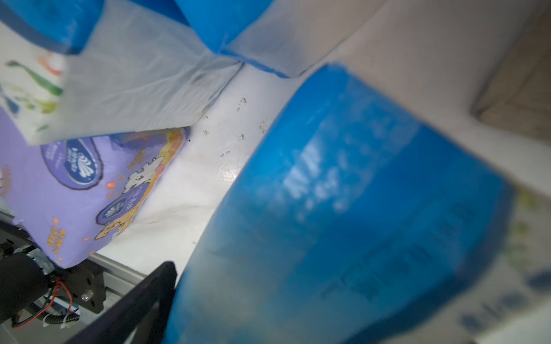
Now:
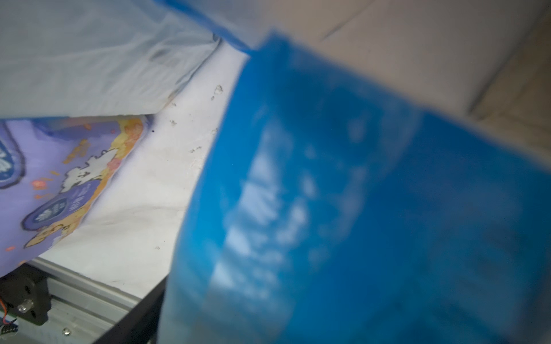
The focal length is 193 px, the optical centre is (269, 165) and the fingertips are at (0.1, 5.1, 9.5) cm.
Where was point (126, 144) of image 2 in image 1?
[169, 152]
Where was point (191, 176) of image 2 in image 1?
[222, 177]
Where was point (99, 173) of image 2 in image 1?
[149, 177]
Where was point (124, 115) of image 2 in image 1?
[169, 128]
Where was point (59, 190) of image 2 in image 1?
[122, 190]
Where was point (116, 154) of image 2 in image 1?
[162, 160]
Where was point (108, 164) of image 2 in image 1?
[156, 169]
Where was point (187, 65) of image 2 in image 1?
[217, 84]
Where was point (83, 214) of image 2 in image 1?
[134, 214]
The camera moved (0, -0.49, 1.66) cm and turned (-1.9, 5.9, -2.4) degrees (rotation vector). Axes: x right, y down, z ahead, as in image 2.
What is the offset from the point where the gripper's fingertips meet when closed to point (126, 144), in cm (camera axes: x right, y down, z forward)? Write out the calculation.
In image 1: (169, 152)
Lens distortion: small
With the camera's turn undone = (169, 152) rotated by (1.9, -5.9, 2.4) degrees = (143, 140)
Disparity in x = 143 - 126 = 17 px
Pixels from centre = 143 - 269 = -126 px
Depth = (focal length * move right - pixels from centre * move ahead) / disparity = (193 * 0 - (-126) * 1.66) / 17 = (0 - (-209.16)) / 17 = 209.16 / 17 = 12.3 cm
Right of the camera = (x - centre x) * depth / focal length = (126 - 269) * 12.3 / 193 = -9.1 cm
Down from the camera = (y - centre y) * depth / focal length = (144 - 165) * 12.3 / 193 = -1.3 cm
Offset = (right, down, depth) - fingertips = (-9.1, -1.3, 12.3) - (0.1, 5.1, 9.5) = (-9.2, -6.4, 2.8) cm
Between the fingers? no
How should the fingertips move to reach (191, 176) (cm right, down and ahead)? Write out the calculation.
In image 1: (222, 177)
Lens distortion: small
With the camera's turn undone = (222, 177) rotated by (1.9, -5.9, 2.4) degrees = (200, 168)
Disparity in x = 200 - 191 = 9 px, too small to triangulate
Depth: about 13.5 cm
Right of the camera = (x - centre x) * depth / focal length = (191 - 269) * 13.5 / 193 = -5.5 cm
Down from the camera = (y - centre y) * depth / focal length = (176 - 165) * 13.5 / 193 = 0.8 cm
Offset = (right, down, depth) - fingertips = (-5.5, 0.8, 13.5) - (0.1, 5.1, 9.5) = (-5.6, -4.3, 4.0) cm
Between the fingers? no
